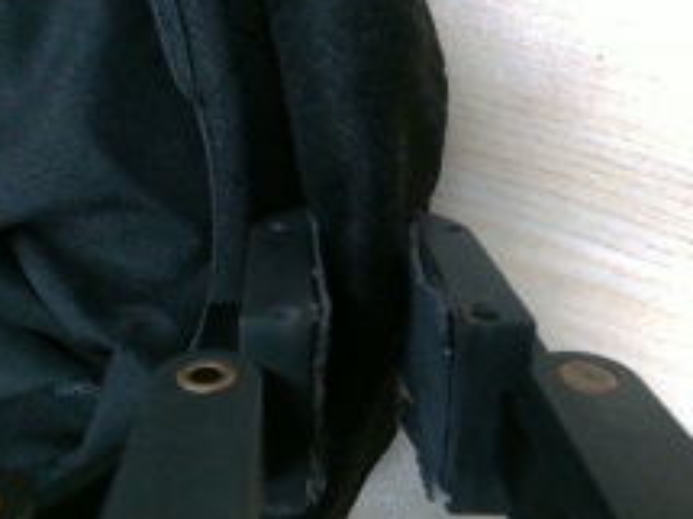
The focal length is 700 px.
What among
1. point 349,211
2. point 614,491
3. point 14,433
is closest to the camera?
point 614,491

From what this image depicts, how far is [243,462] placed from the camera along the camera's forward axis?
6.1 centimetres

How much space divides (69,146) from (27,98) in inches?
0.43

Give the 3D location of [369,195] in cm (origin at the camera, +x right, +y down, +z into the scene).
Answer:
(0.3, -0.8, 8.5)

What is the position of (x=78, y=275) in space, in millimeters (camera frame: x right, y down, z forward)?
(-38, 2, 96)

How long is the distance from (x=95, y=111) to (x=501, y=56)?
0.246 feet

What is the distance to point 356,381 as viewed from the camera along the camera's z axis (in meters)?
0.092

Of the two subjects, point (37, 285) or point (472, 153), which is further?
point (472, 153)

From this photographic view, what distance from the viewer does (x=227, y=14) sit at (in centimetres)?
8.0

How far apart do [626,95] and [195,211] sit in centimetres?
8.1

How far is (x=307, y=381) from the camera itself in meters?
0.075

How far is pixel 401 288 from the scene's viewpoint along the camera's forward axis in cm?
9.3

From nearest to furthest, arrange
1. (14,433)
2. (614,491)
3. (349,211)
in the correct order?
(614,491) < (349,211) < (14,433)

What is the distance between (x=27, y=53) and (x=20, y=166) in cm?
1.8

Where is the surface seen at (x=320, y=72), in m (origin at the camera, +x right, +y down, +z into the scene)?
(-0.003, -0.021, 0.079)

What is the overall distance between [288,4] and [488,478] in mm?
58

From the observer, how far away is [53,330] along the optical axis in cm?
10.4

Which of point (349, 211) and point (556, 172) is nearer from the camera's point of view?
point (349, 211)

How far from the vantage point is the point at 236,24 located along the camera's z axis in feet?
0.255

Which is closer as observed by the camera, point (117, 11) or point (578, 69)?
point (117, 11)

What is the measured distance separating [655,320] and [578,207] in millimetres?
25

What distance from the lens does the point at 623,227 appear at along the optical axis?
13.2 cm

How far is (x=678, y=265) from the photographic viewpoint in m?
0.130
